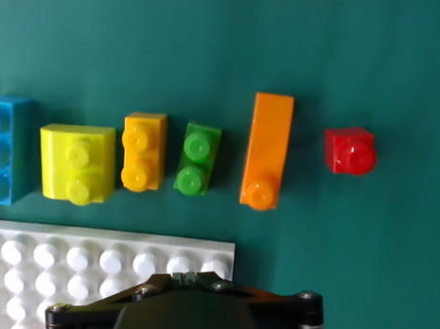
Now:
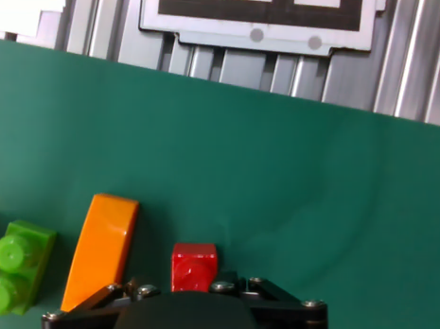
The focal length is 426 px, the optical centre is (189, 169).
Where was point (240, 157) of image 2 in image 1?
[385, 45]
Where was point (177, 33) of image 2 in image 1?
out of view
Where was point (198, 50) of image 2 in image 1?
out of view
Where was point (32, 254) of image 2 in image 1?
[213, 147]
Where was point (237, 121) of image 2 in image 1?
[383, 11]
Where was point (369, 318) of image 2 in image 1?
out of view
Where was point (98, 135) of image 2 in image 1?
[252, 40]
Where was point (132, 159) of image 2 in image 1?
[283, 58]
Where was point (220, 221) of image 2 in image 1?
[366, 106]
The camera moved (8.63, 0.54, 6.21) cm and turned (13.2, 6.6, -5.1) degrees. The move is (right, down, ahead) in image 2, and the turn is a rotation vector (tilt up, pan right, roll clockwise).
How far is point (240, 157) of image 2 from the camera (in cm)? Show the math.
Match in image 1: (385, 45)
Lens distortion: small
Without the rotation = (385, 45) rotated by (-13.2, -6.6, 5.1) degrees = (328, 164)
Parallax in x = 328 - 240 = 88 px
Pixels from centre = 328 - 189 = 139 px
Depth = (focal length * move right - pixels from centre * move ahead) / parallax = (426 * 8.63 - 139 * 6.21) / 88 = (3676.38 - 863.19) / 88 = 2813.19 / 88 = 32.0 cm
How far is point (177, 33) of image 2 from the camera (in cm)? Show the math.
Match in image 1: out of view, so can't triangulate
Depth by eye ~ 32.4 cm
